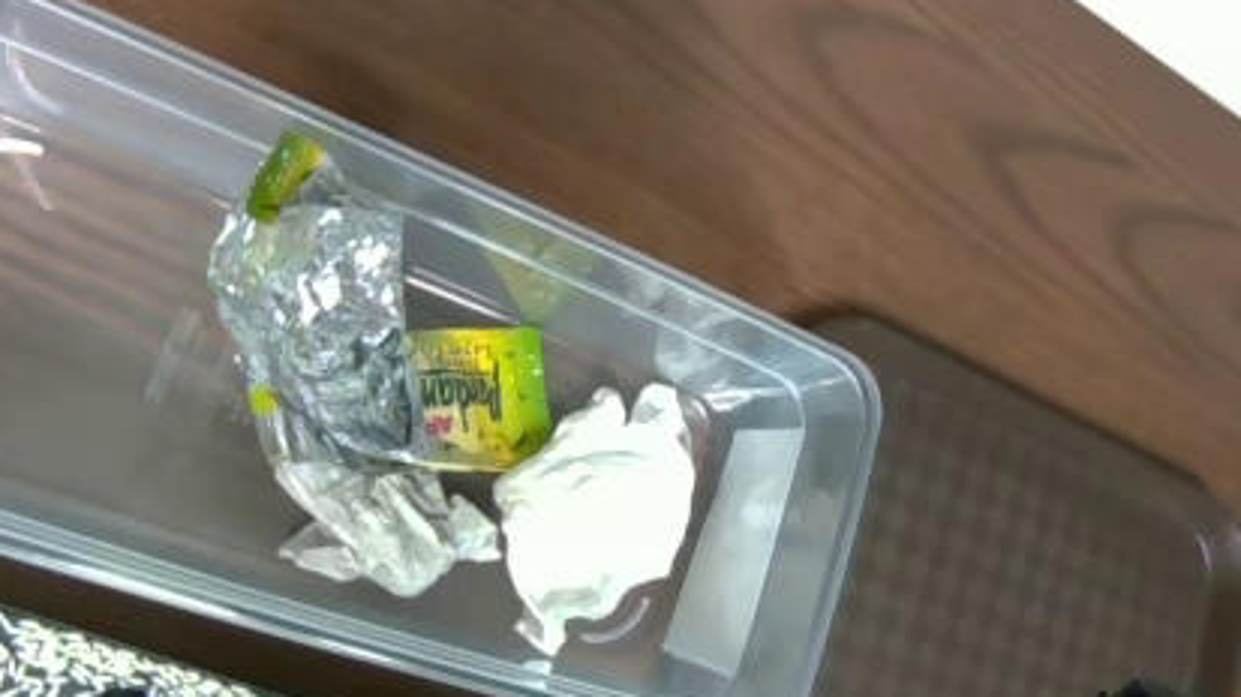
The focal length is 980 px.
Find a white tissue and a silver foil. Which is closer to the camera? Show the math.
White tissue: at (593, 500), depth ~ 35.2 cm
Silver foil: at (304, 268), depth ~ 27.5 cm
Depths: 27.5 < 35.2
Closer to the camera: silver foil
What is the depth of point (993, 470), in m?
0.459
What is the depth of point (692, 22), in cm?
42.4
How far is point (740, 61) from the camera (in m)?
0.431
